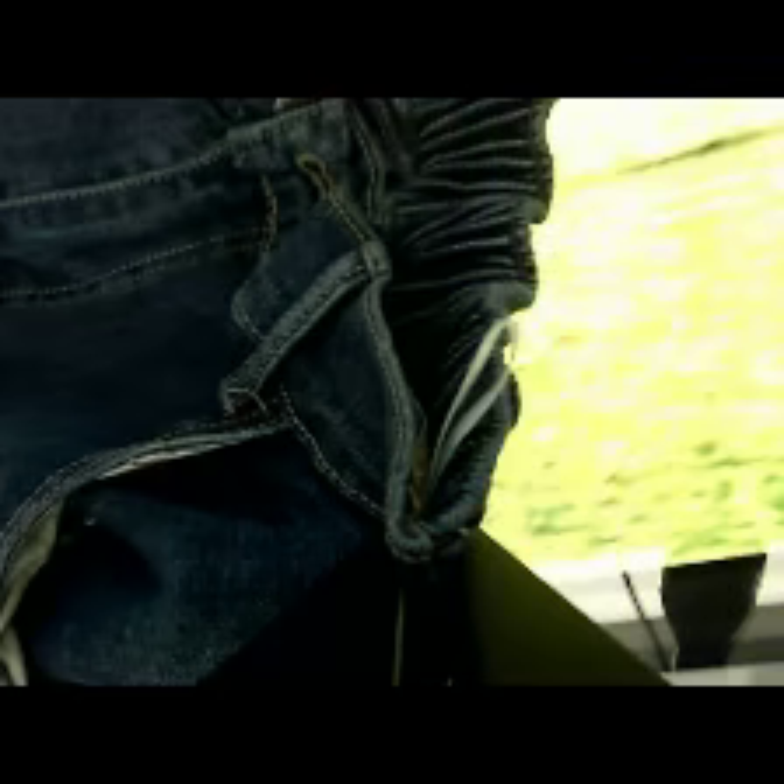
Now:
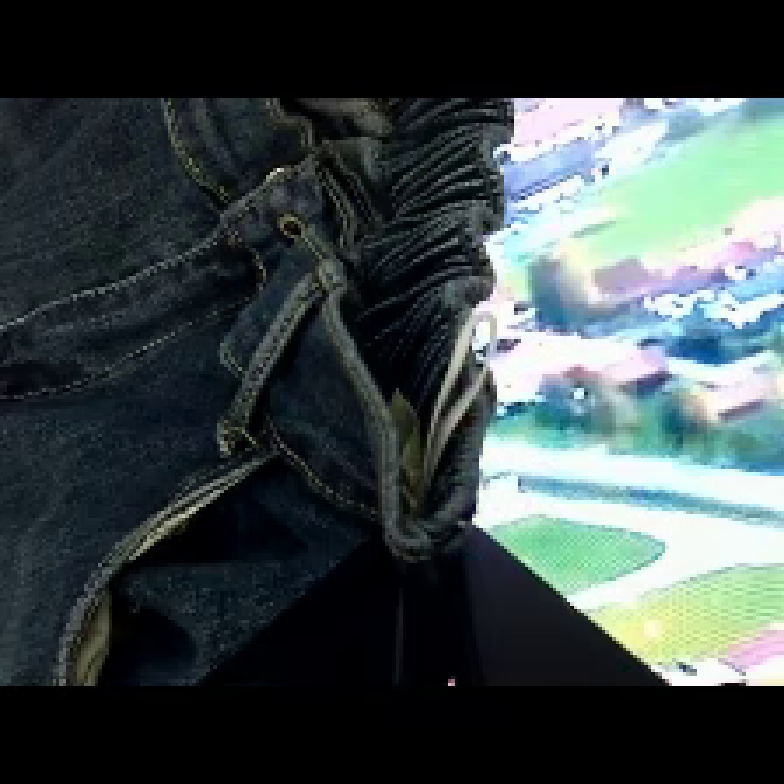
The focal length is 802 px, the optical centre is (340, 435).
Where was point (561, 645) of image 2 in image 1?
on the gripper
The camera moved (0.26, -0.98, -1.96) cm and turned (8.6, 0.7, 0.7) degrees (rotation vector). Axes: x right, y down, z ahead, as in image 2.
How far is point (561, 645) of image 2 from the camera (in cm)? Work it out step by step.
Match in image 1: it moves with the camera, so can't triangulate
Depth by eye ≈ 10.8 cm
